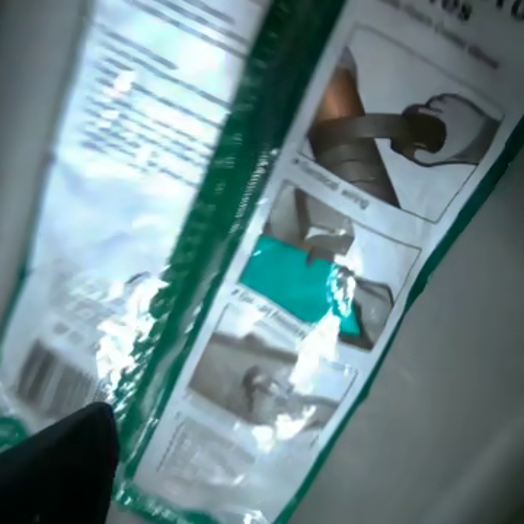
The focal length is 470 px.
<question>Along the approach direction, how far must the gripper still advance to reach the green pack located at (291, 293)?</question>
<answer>The green pack located at (291, 293): 6.9 cm.</answer>
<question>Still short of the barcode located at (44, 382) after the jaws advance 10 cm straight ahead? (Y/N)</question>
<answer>N.</answer>
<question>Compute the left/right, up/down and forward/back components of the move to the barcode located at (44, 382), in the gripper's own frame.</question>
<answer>It's 11.2 cm to the left, 5.5 cm down and 7.9 cm forward in the gripper's frame.</answer>
